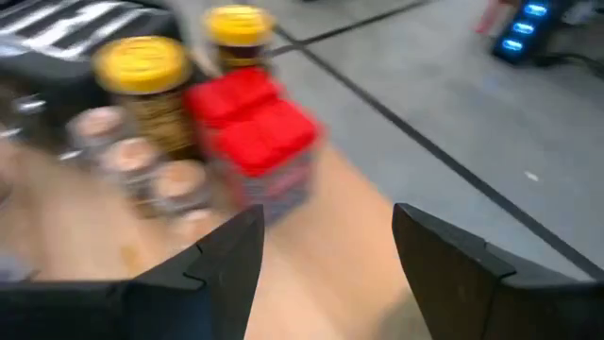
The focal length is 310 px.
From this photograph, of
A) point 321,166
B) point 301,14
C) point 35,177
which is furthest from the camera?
point 301,14

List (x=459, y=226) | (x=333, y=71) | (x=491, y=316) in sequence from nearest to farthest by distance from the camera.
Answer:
(x=491, y=316), (x=459, y=226), (x=333, y=71)

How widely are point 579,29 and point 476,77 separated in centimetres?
112.7

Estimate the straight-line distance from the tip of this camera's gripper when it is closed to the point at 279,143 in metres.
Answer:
0.100

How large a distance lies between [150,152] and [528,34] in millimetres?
2544

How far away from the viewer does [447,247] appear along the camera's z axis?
0.074 meters

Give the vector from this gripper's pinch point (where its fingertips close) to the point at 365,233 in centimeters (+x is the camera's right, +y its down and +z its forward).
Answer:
(4.3, 3.5, 14.4)

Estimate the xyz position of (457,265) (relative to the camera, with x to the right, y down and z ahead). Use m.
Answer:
(0.036, 0.022, 0.070)

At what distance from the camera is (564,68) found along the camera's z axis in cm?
217.3

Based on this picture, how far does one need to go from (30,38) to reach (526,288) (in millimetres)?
541

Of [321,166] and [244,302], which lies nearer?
[244,302]

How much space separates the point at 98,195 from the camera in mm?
431

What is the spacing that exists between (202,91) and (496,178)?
1.662 metres

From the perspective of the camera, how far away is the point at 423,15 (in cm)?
253.9

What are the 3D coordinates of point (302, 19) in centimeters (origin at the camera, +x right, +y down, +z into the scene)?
(1.6, -115.2, 235.5)

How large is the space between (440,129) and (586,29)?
1782 mm

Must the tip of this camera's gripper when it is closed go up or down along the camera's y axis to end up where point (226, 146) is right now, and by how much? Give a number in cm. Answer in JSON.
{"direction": "up", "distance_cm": 3.3}

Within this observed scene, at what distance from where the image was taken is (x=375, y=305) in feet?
0.715

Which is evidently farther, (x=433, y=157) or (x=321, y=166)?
(x=433, y=157)

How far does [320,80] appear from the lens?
1905 mm

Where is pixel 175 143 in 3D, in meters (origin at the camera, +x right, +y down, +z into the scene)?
(-0.101, -0.021, 0.247)

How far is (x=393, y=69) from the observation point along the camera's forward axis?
6.674ft

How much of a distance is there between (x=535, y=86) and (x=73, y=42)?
2.497 m

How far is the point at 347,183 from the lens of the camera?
0.284 m

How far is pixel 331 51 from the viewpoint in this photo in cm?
211.5

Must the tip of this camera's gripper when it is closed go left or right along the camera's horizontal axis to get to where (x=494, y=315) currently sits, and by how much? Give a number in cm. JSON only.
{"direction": "right", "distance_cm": 2.7}

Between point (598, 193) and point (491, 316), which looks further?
point (598, 193)
